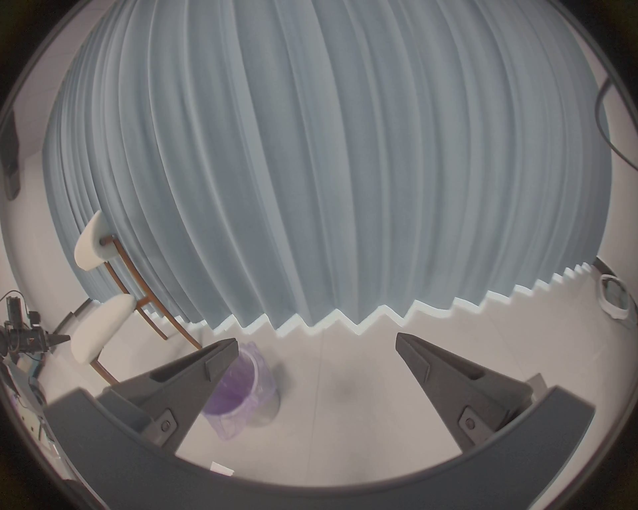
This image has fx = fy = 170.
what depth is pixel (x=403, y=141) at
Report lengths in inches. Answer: 15.4 in.
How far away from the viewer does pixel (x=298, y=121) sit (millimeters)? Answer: 424 mm.
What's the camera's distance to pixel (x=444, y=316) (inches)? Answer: 23.6 in.
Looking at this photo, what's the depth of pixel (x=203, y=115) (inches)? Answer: 13.9 in.
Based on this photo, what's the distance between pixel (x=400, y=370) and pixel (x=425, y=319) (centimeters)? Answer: 23.9 cm.
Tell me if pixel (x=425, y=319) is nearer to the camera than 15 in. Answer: No.
